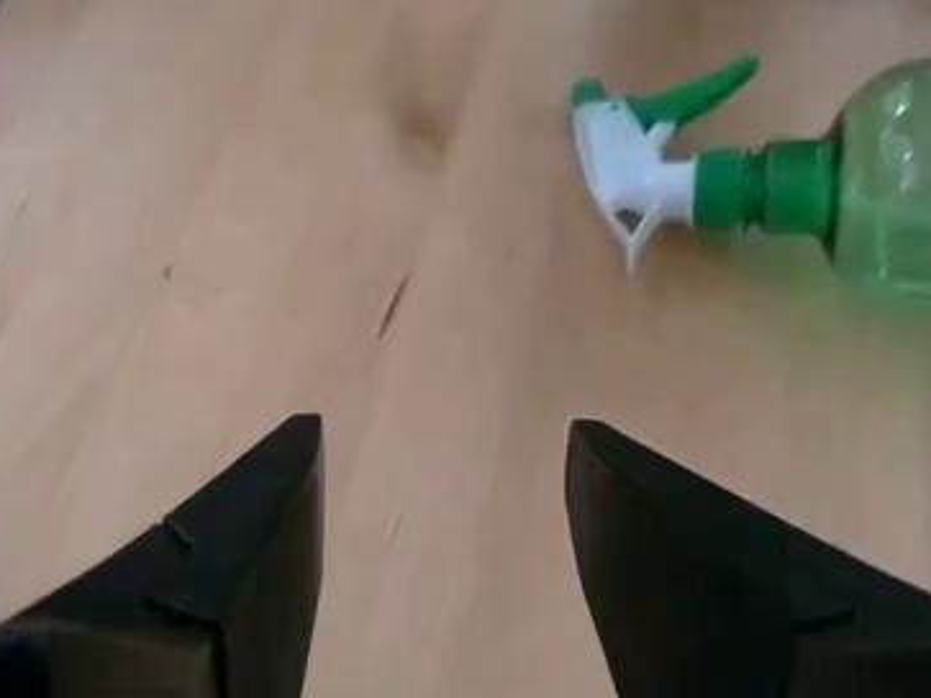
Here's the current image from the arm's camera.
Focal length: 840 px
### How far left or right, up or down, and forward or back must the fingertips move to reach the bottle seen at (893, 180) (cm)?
right by 15.8 cm, then up by 0.2 cm, then forward by 17.2 cm

